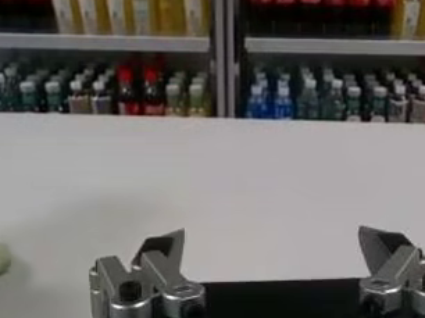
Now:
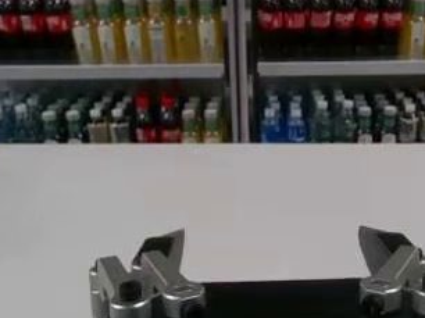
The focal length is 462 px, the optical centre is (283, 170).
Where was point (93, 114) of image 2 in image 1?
[74, 86]
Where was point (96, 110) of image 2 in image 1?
[77, 82]
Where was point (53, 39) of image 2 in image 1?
[31, 6]
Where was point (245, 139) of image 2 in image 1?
[231, 117]
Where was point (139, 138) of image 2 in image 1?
[121, 112]
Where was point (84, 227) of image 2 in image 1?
[43, 201]
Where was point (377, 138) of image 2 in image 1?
[365, 119]
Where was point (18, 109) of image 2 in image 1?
out of view
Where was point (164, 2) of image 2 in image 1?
out of view
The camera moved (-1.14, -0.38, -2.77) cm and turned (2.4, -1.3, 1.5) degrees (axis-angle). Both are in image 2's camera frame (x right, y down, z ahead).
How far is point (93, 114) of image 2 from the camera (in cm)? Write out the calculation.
Match in image 1: (74, 86)
Lens distortion: small
With the camera's turn undone = (74, 86) rotated by (-2.4, 1.3, -1.5) degrees = (86, 112)
Parallax in x = 86 - 93 = -7 px, too small to triangulate
Estimated depth ≈ 142.1 cm
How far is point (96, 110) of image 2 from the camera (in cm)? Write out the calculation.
Match in image 1: (77, 82)
Lens distortion: small
With the camera's turn undone = (77, 82) rotated by (-2.4, 1.3, -1.5) degrees = (89, 108)
Parallax in x = 89 - 96 = -7 px, too small to triangulate
Estimated depth ≈ 143.8 cm
